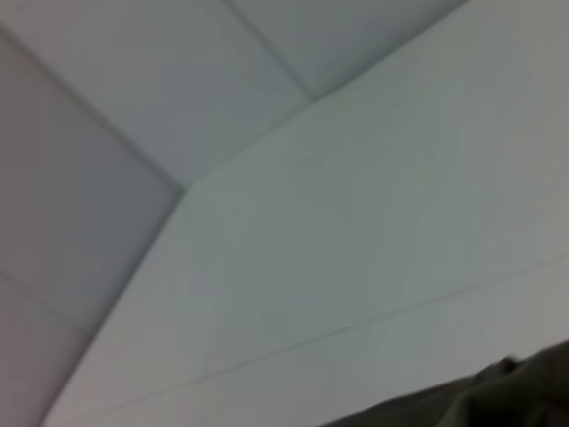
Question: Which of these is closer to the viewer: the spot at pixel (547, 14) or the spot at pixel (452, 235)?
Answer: the spot at pixel (452, 235)

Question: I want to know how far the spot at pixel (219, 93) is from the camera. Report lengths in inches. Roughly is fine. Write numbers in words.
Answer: forty-two inches

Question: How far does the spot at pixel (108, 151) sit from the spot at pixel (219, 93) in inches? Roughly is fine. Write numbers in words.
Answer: eleven inches

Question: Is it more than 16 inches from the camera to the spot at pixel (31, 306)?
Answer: yes

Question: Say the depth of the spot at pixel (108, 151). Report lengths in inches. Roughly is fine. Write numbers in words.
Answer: forty-seven inches

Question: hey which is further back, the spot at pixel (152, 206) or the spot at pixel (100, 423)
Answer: the spot at pixel (152, 206)

